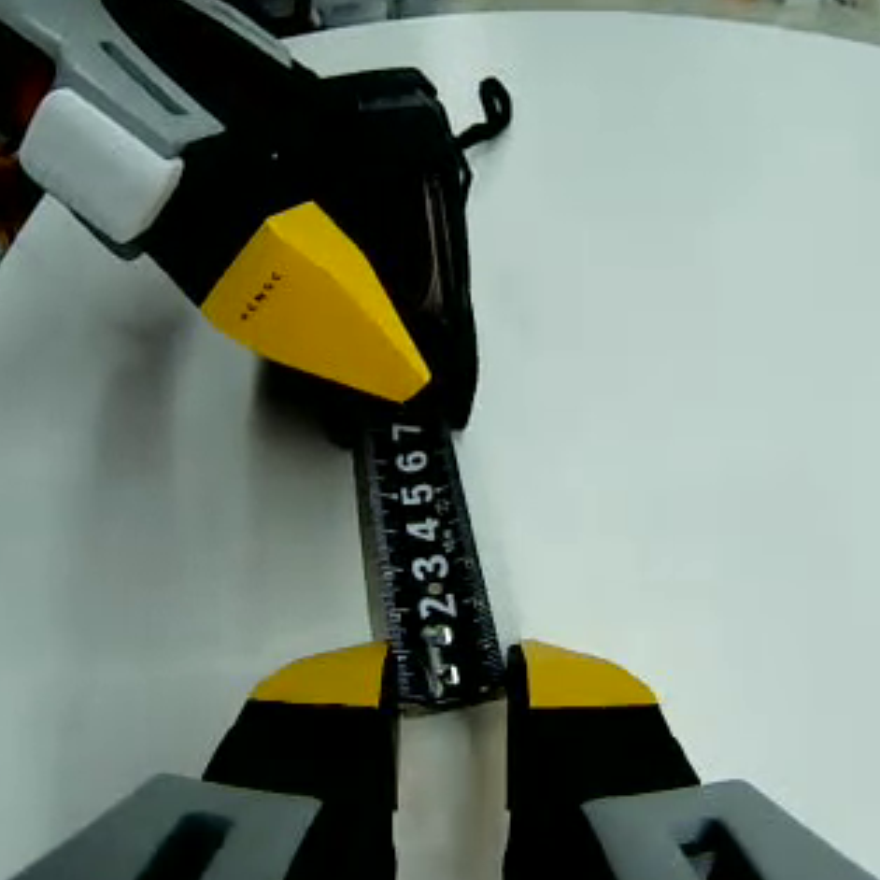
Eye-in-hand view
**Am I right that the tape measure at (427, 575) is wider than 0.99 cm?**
yes

